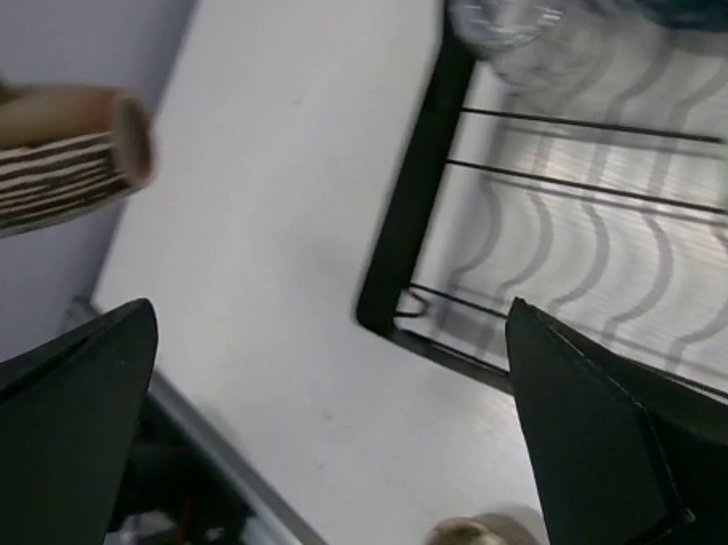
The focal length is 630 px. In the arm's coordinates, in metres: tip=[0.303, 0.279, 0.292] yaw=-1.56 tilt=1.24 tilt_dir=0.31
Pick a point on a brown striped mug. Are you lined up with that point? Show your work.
Brown striped mug: at (34, 159)
Going straight down, the gripper lands at: (666, 360)
Error right in the image ≈ -0.146 m
Error up in the image ≈ 0.072 m
Image right, in the arm's axes = (cos(yaw), sin(yaw)) = (cos(-1.56), sin(-1.56)) = (0.011, -1.000)
Image up, in the arm's axes = (-sin(yaw), cos(yaw)) = (1.000, 0.011)
Move = error right × image right + error up × image up = -0.146 × (0.011, -1.000) + 0.072 × (1.000, 0.011) = (0.070, 0.147) m
Target = tip + move = (0.303, 0.279) + (0.070, 0.147) = (0.373, 0.426) m
Distance to move = √(0.070² + 0.147²) = 0.163 m
Lined up (within 0.02 m)? 0.163 ≥ 0.02, so no
